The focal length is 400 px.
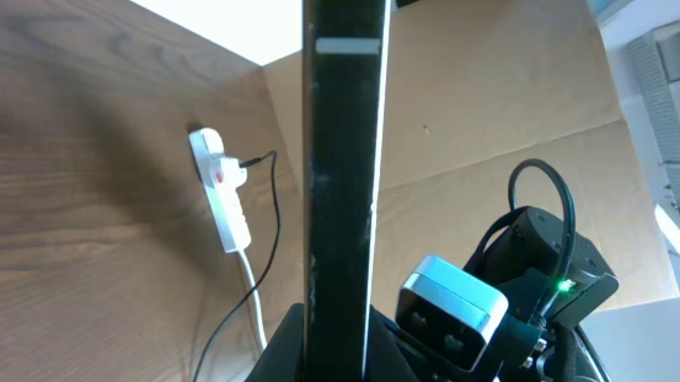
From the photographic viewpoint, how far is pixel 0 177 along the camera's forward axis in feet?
1.120

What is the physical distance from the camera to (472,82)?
935mm

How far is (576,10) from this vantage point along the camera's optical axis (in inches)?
33.97

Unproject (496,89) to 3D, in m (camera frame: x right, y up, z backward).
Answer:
(0.361, 0.237, -0.923)

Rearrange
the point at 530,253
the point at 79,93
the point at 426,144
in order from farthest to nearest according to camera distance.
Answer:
the point at 426,144
the point at 79,93
the point at 530,253

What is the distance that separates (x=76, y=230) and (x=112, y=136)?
134 millimetres

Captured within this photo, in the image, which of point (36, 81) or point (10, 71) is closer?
point (10, 71)

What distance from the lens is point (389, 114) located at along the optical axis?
999 mm

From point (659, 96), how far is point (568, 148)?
2711 mm

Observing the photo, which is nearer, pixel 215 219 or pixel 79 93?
pixel 79 93

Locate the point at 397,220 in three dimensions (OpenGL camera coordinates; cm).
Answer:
(14.6, -7.5, -102.3)

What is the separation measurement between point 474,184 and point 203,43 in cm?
68.1

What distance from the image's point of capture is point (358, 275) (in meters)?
0.064

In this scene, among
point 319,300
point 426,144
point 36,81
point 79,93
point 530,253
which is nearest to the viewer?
point 319,300

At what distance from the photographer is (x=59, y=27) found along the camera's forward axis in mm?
448

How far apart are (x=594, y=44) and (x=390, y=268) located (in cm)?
69.1

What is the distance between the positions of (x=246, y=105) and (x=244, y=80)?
0.074 meters

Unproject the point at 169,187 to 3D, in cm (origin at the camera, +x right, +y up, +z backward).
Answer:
(-24.2, 0.5, -56.1)

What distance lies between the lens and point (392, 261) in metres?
1.034

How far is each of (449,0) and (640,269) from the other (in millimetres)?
744

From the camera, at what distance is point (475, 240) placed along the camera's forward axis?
38.39 inches

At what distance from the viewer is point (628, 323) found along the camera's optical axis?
327.0 cm

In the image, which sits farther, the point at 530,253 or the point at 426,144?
the point at 426,144
